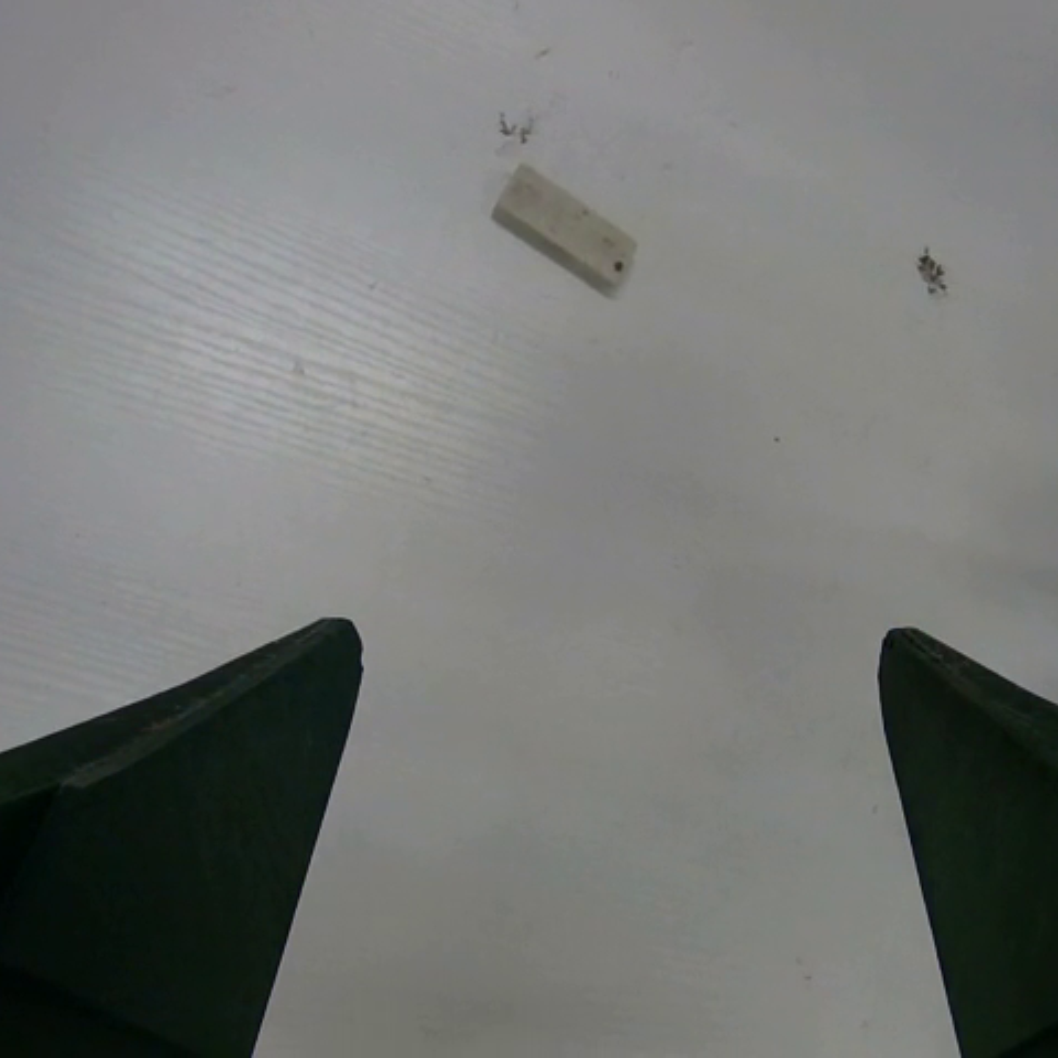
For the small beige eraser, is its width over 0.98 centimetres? yes
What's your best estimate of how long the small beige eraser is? That's around 5.5 centimetres.
